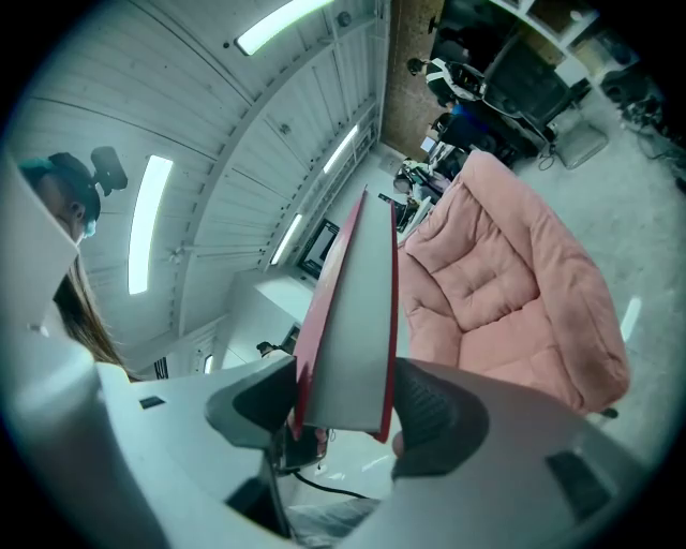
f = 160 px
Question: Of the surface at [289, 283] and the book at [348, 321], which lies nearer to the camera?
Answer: The book at [348, 321].

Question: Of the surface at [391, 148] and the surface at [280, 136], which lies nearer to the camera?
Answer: The surface at [280, 136].

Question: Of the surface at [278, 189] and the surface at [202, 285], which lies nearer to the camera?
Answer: The surface at [202, 285].

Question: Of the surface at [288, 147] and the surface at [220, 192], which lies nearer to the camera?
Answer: The surface at [220, 192].

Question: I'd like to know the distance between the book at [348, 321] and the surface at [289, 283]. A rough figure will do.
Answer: Approx. 4.0 metres.

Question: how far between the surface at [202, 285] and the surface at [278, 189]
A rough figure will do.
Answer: Approx. 2.1 metres.

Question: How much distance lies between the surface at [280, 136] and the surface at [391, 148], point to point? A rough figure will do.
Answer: Approx. 3.5 metres.

